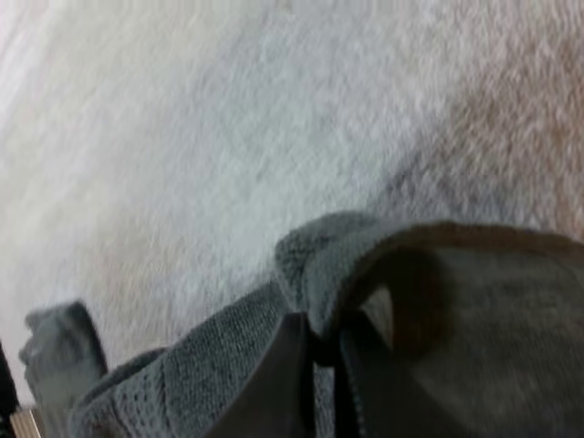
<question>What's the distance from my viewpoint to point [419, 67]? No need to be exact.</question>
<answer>about 0.23 meters</answer>
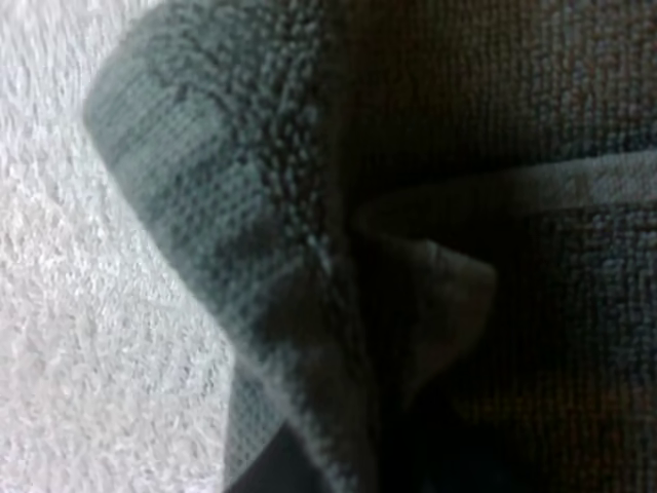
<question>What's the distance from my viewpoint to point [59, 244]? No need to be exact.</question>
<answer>about 0.19 meters</answer>
